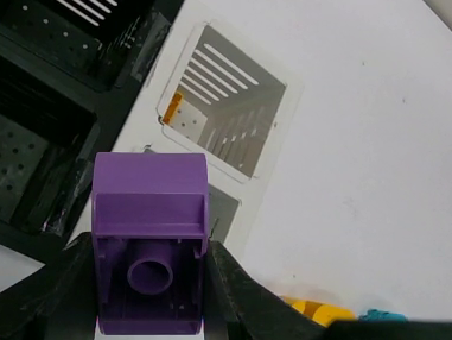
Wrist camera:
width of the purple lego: 3 cm.
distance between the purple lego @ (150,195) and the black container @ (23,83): 17 cm.
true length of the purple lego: 6 cm.
